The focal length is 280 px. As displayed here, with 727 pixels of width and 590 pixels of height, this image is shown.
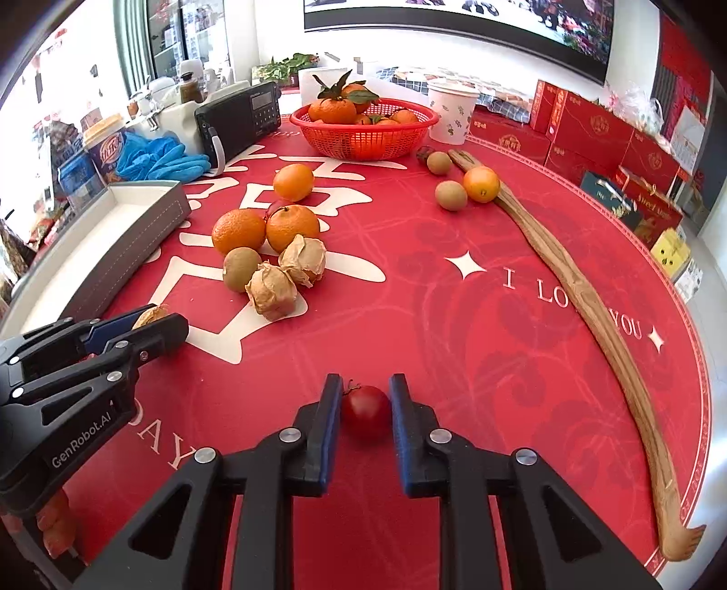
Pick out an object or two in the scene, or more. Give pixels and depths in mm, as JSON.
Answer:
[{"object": "round red-clothed bench", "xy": [455, 318], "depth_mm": 153}, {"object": "small round red tomato", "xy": [366, 411], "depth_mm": 105}, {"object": "brown kiwi", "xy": [242, 269], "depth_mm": 148}]

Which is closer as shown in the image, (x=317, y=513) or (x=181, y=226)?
(x=317, y=513)

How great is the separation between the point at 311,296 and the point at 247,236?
57 millimetres

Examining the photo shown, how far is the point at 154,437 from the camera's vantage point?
10.7 cm

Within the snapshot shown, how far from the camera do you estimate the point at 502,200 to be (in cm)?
22.1

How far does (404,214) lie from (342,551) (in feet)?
0.726

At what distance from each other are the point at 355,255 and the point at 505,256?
0.110 metres

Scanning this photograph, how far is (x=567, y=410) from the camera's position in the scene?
0.385ft

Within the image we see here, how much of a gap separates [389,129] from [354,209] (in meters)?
0.091

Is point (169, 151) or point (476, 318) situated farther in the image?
point (169, 151)

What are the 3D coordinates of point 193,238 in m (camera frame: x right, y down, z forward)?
(-0.147, -0.061, 0.201)

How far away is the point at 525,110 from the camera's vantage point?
100.2 cm

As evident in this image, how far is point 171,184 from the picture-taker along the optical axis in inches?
7.69

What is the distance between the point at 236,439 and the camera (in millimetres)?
112

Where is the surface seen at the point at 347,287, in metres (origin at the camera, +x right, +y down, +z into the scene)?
(-0.011, -0.014, 0.167)

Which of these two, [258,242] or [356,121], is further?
[356,121]

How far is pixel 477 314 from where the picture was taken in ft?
0.510

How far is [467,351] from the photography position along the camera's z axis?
0.141m
